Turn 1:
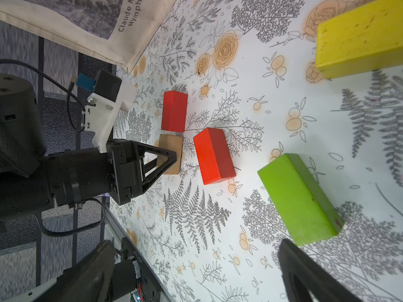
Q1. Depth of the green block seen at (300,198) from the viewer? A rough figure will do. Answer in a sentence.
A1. The scene depth at the green block seen at (300,198) is 13 cm.

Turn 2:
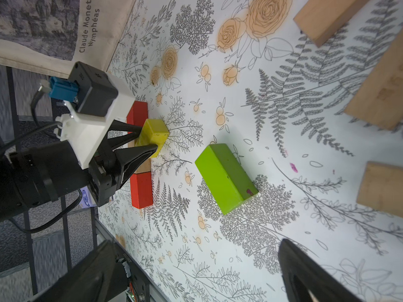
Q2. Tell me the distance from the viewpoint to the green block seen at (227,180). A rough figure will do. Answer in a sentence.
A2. The photo places the green block seen at (227,180) at a depth of 16 cm.

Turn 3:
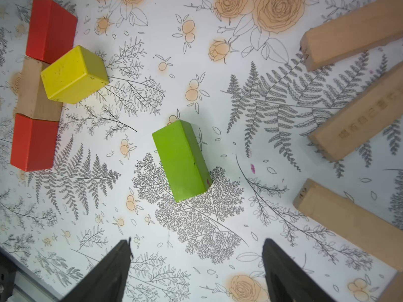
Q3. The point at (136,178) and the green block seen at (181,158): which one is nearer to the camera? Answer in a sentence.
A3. In the depth comparison of the point at (136,178) and the green block seen at (181,158), the closer one is the green block seen at (181,158).

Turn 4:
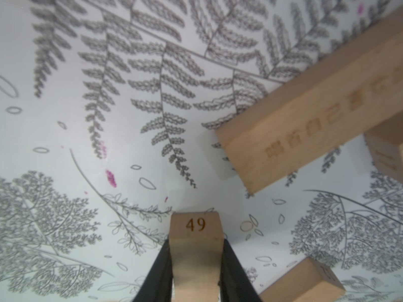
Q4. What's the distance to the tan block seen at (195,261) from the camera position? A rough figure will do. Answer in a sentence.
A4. The camera is separated from the tan block seen at (195,261) by 8 cm.

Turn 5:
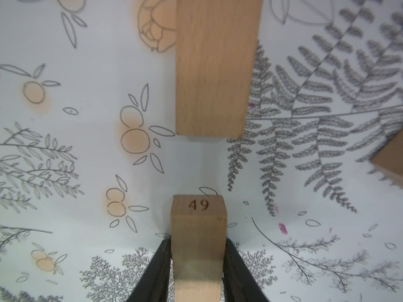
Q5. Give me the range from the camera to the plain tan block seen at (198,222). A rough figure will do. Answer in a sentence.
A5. The range from the camera to the plain tan block seen at (198,222) is 7 cm.

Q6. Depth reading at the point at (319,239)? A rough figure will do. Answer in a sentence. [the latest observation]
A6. The z-distance from the camera to the point at (319,239) is 10 cm.

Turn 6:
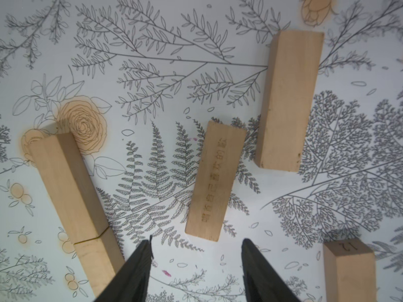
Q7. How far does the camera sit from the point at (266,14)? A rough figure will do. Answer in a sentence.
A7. The camera's distance to the point at (266,14) comes out to 11 cm.

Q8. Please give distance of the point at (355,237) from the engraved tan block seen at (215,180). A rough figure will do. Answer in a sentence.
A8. The distance from the point at (355,237) to the engraved tan block seen at (215,180) is 12 cm.

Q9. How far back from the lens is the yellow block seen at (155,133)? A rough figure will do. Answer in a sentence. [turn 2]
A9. The yellow block seen at (155,133) sits 25 cm from the camera.

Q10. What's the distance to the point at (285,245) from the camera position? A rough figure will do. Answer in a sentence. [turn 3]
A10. The camera is separated from the point at (285,245) by 15 cm.

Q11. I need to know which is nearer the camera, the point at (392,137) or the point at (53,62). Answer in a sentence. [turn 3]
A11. Measured from the camera, the closer of the point at (392,137) and the point at (53,62) is the point at (392,137).

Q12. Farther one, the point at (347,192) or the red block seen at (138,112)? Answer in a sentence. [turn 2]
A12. Comparing the red block seen at (138,112) and the point at (347,192), the more distant object is the red block seen at (138,112).

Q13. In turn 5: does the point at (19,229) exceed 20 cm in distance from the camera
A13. No.

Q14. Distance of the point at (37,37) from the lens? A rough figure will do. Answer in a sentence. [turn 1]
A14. Along the camera's viewing axis, the point at (37,37) is 43 cm out.

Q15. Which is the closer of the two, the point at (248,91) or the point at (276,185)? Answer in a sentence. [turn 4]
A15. Measured from the camera, the closer of the point at (248,91) and the point at (276,185) is the point at (248,91).

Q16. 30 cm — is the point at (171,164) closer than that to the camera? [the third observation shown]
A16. Yes.

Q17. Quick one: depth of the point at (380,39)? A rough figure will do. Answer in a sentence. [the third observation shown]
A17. From the lens, the point at (380,39) is about 12 cm away.

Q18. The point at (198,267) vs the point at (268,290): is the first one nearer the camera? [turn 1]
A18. No.

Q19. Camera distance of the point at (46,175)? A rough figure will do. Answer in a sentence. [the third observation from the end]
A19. The camera's distance to the point at (46,175) comes out to 7 cm.

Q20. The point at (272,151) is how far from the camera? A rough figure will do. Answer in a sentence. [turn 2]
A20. In camera coordinates, the point at (272,151) has a depth of 16 cm.

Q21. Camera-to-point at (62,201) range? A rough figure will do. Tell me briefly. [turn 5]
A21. The scene depth at the point at (62,201) is 8 cm.

